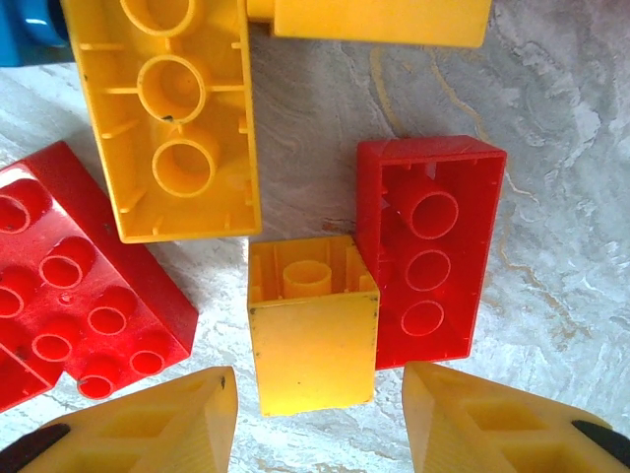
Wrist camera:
What is the up/down distance the TCP must travel in the tool frame to align with the yellow brick at (411, 22)? No need to be exact.
8cm up.
What is the up/down distance the TCP must travel in the tool frame to align with the yellow lego at (313, 291)? No need to be exact.
2cm up.
What's the left-right separation from the fingertips to the small red plastic brick at (93, 310)? No need to be exact.
5cm left.
